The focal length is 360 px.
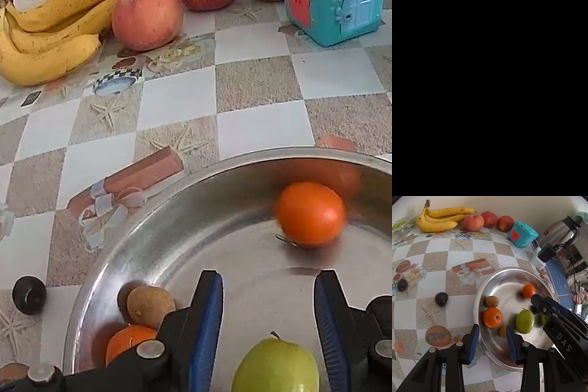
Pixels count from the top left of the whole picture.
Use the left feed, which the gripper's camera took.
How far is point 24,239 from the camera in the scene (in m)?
0.264

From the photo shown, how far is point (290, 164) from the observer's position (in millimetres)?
194

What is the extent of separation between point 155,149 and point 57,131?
0.113m

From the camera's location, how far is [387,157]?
209 millimetres

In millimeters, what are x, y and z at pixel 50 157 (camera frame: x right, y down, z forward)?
(-130, -32, 301)

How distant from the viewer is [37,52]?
376 mm

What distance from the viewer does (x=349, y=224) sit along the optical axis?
0.192m

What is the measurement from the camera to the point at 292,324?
0.178 meters

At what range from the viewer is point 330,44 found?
27.8 centimetres

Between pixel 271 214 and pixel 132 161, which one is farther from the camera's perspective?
pixel 132 161

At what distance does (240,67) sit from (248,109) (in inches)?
2.04

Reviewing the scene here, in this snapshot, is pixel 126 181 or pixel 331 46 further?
pixel 331 46

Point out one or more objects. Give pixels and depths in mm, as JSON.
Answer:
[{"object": "green fruit", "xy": [274, 390], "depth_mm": 132}]

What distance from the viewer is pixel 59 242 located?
0.826 feet

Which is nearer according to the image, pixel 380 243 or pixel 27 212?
pixel 380 243

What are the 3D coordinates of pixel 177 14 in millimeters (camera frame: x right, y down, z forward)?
(-24, -175, 321)

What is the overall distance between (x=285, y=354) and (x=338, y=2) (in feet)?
0.830

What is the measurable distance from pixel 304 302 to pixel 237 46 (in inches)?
9.14
